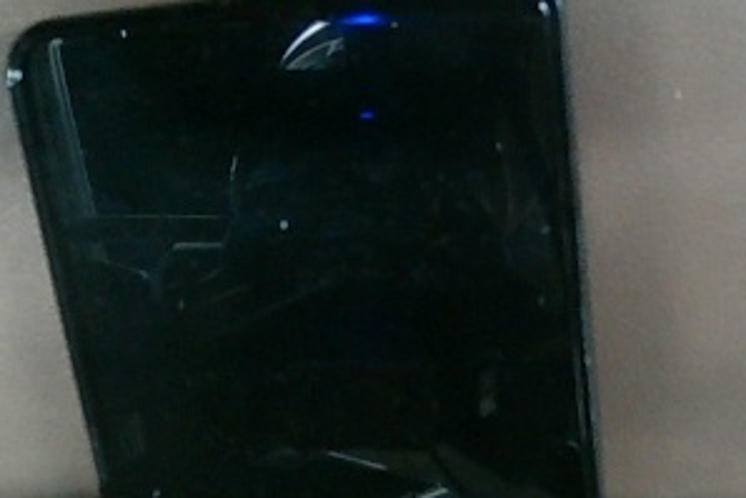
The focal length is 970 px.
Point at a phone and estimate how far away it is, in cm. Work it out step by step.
Position in the image: (309, 279)
Opposite edges: (86, 422), (590, 378)
Apparent size = √((590 - 86)² + (422 - 378)²) = 506 px
Actual size ≈ 6.8 cm
Depth = focal length · actual size / apparent size = 970 · 6.8 / 506 = 13.0 cm
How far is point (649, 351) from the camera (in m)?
0.145
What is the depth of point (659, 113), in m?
0.136
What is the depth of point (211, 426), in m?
0.131
